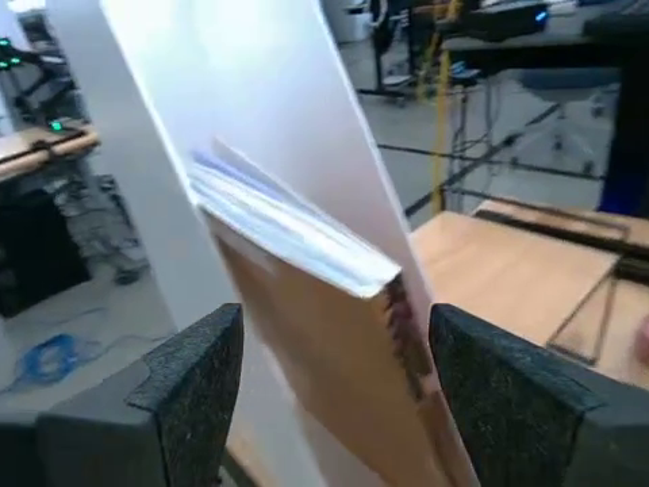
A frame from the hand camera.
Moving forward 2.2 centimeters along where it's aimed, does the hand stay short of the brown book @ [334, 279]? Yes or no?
no
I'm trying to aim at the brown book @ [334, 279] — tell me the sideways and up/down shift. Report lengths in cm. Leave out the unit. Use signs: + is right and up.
-0.1, 0.8
